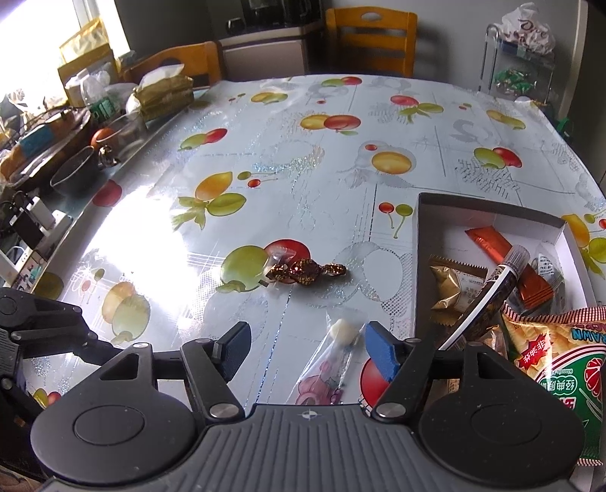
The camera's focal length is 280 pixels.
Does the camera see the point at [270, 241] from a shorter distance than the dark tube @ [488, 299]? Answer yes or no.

No

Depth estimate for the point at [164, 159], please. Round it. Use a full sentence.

Measured from the camera, the point at [164, 159] is 44 cm away.

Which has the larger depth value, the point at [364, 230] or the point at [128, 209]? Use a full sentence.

As for the point at [364, 230] and the point at [128, 209], the farther away is the point at [128, 209].

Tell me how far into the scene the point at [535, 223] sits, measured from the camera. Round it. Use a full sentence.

The photo places the point at [535, 223] at a depth of 24 cm.

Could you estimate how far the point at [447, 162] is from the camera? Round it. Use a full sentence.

Relative to the camera, the point at [447, 162] sits at a depth of 35 cm.

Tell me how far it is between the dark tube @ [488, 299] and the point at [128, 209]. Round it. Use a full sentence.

The dark tube @ [488, 299] and the point at [128, 209] sit about 47 cm from each other.

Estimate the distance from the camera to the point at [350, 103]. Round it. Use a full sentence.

By my estimate, the point at [350, 103] is 48 cm from the camera.

